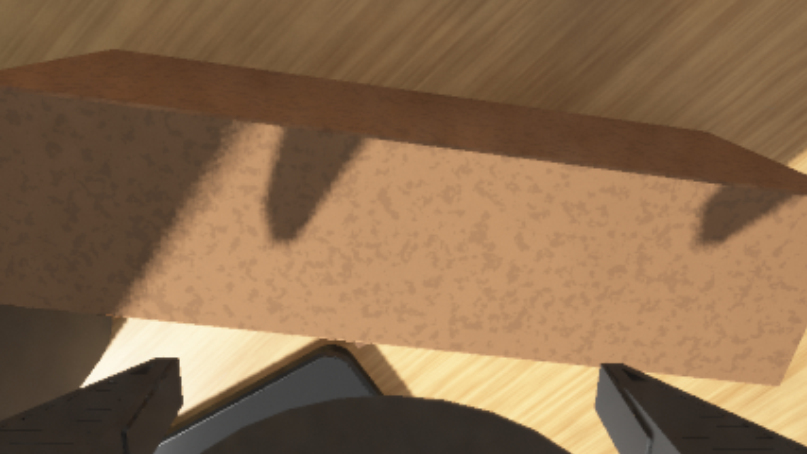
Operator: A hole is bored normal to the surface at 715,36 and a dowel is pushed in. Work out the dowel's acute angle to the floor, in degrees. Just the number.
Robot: 90
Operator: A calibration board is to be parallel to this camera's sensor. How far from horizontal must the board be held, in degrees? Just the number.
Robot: 23
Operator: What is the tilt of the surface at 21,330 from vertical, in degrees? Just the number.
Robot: 2
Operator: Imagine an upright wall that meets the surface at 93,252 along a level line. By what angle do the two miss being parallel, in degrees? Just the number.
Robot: 90
